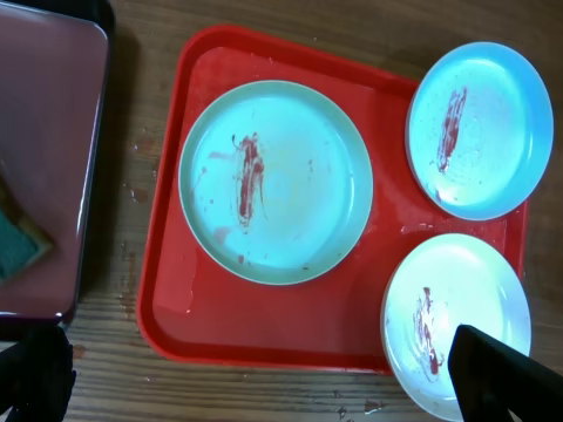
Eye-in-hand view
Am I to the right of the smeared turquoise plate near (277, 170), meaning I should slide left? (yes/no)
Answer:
No
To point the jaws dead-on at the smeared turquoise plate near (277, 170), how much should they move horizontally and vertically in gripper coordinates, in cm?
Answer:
1.6 centimeters right and 5.2 centimeters down
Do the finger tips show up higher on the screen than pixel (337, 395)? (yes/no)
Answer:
Yes
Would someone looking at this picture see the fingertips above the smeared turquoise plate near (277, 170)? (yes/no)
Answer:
No
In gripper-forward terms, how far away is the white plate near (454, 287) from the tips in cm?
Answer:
26.7 centimeters
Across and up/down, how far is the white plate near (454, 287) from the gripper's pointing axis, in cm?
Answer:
21.3 centimeters right and 18.6 centimeters down
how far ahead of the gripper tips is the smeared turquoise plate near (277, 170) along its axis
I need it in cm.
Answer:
27.2 centimeters
